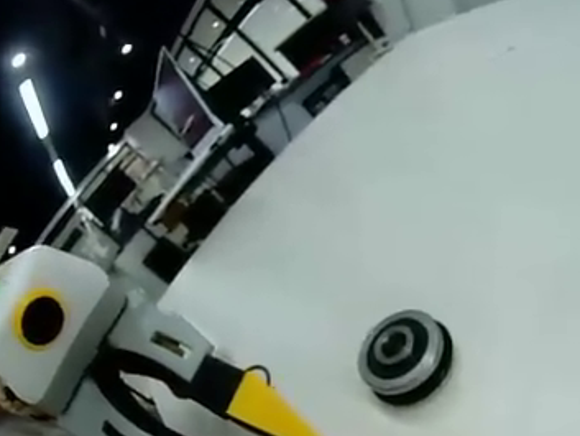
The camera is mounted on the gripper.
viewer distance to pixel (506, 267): 149 millimeters
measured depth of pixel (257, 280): 338 millimeters
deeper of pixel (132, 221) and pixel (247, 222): Pixel (132, 221)
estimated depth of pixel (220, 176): 3058 millimeters
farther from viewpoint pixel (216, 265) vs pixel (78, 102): Pixel (78, 102)
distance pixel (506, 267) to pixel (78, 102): 4619 millimeters
